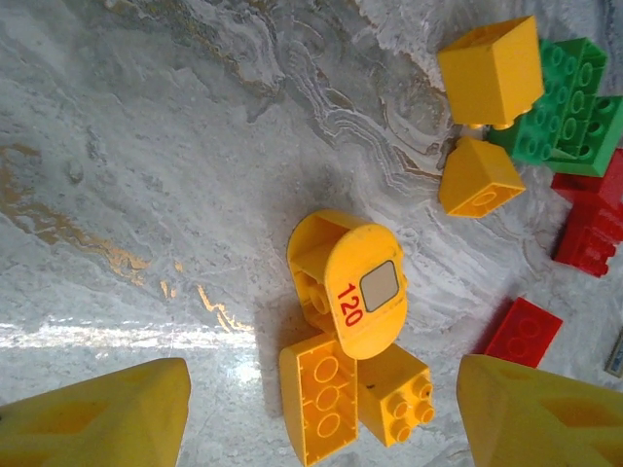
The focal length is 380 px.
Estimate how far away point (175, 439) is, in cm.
8.6
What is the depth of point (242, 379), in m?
0.175
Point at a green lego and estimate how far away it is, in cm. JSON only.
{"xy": [587, 158], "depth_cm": 23.9}
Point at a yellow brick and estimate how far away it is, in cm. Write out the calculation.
Pixel: (481, 179)
Edge pixels: (439, 198), (507, 155)
Size in the image = √((507 − 439)² + (198 − 155)²) = 80 px
Physical size ≈ 4.3 cm
Depth = focal length × physical size ÷ size in the image = 380 × 4.3 ÷ 80 = 20.4 cm
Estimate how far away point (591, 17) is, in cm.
25.1
